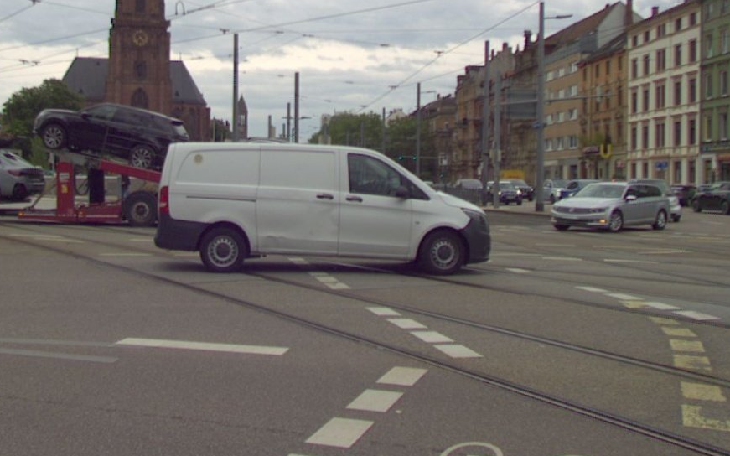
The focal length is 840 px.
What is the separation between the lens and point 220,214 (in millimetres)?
11748

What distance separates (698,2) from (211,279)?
73.7 metres

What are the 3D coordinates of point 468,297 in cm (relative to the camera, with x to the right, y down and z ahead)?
(115, 77, 1007)

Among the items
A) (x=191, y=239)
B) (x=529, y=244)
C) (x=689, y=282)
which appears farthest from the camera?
(x=529, y=244)

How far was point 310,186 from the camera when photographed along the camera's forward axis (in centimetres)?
1201

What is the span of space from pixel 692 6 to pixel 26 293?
7662 cm

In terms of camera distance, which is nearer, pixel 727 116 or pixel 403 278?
pixel 403 278

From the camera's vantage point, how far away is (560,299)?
10.4 meters

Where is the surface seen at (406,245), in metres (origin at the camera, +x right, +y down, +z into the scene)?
(0.54, 0.23, 12.27)

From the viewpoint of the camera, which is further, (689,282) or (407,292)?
(689,282)

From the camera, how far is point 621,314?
9.10 m

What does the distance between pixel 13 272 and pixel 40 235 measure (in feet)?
26.1

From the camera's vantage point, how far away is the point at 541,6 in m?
38.1

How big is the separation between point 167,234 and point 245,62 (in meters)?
24.2

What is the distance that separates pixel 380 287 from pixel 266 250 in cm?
194

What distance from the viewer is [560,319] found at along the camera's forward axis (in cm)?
876

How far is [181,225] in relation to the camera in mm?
11934

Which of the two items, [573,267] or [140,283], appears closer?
[140,283]

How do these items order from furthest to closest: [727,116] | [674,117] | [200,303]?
[674,117], [727,116], [200,303]

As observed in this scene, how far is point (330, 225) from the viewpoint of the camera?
1201 cm

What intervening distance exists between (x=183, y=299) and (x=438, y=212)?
4.45m

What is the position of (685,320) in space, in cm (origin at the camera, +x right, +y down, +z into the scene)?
(306, 85, 884)

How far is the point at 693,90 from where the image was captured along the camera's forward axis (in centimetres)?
7768
